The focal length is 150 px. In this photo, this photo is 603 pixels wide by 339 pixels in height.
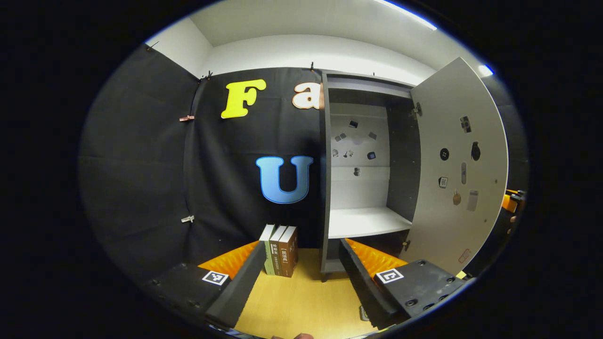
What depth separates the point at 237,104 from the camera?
2.754 feet

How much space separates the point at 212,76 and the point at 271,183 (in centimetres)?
108.3

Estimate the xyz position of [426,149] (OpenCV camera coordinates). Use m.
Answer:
(0.447, -0.090, 0.386)

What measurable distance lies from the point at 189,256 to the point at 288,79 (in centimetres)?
149.8

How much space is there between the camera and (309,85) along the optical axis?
86.9cm

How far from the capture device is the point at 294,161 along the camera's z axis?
0.89m

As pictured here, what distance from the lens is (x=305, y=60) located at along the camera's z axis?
2.820ft

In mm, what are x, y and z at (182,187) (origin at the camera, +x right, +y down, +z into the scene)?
(-724, 113, 714)

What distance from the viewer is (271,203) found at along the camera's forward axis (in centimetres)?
90.1

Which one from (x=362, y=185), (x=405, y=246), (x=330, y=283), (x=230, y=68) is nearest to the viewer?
(x=405, y=246)

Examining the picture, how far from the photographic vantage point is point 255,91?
0.85 metres

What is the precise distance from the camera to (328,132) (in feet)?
1.43

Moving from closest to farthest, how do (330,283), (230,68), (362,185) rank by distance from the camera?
(330,283)
(362,185)
(230,68)

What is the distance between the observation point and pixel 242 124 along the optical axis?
85.6cm

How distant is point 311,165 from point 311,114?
364 mm

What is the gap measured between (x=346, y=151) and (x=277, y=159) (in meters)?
0.40

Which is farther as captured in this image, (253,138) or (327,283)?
(253,138)

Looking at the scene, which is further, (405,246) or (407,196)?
(407,196)

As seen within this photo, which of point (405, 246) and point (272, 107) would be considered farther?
point (272, 107)

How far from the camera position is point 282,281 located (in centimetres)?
52.2

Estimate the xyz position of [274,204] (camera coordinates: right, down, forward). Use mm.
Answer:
(-157, 233, 902)

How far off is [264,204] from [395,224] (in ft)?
2.41

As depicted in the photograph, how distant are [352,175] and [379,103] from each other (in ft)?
1.49
